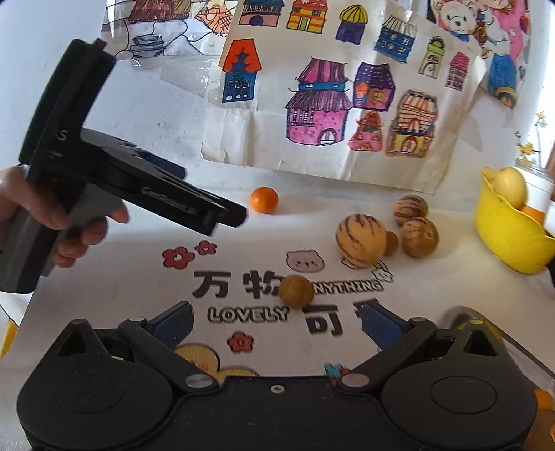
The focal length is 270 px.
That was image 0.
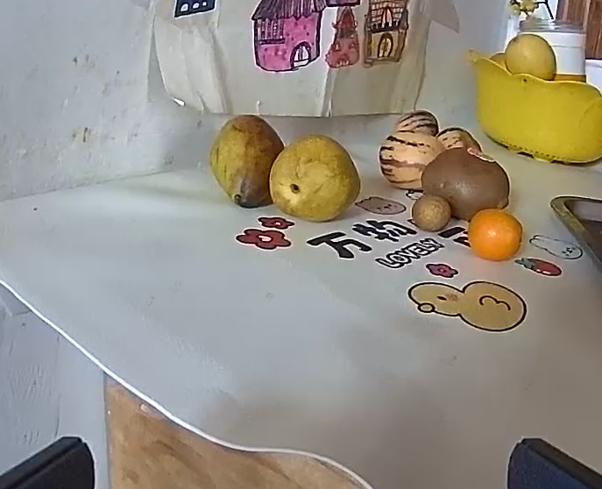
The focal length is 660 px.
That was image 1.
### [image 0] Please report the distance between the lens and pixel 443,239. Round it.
33 centimeters

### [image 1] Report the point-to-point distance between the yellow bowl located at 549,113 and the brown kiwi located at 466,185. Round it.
28 centimeters

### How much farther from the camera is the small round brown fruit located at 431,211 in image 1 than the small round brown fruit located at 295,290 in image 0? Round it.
22 centimeters

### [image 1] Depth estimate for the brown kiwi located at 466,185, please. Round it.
45 centimeters

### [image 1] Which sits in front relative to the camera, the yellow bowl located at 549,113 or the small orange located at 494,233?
the small orange

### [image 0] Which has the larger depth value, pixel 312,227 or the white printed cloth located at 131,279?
pixel 312,227

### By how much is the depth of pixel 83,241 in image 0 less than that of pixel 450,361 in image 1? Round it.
13 centimeters

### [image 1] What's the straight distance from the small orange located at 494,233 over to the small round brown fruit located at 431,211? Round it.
5 centimeters

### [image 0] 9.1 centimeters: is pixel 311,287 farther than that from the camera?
yes

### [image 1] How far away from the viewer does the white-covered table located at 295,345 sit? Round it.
27 centimeters

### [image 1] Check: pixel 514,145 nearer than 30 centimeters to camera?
no

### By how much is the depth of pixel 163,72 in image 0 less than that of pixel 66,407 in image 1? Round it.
22 centimeters

